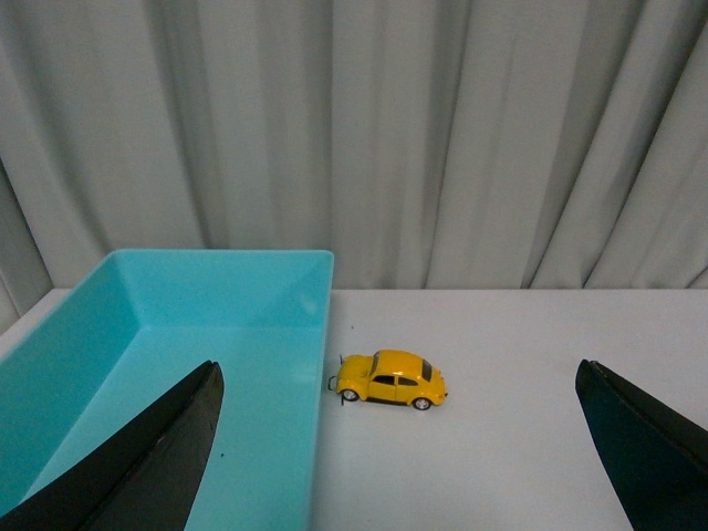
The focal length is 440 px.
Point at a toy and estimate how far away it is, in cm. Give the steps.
Position in the image: (392, 376)
Opposite edges: (339, 371), (444, 384)
Apparent size = √((444 - 339)² + (384 - 371)²) = 106 px
True size ≈ 10.4 cm
Distance from the camera = focal length × true size / apparent size = 440 × 10.4 / 106 = 43.2 cm
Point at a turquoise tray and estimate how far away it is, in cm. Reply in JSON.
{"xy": [153, 314], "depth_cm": 51.8}
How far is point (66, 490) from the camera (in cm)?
6.2
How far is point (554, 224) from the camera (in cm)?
55.6
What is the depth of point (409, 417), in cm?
42.4
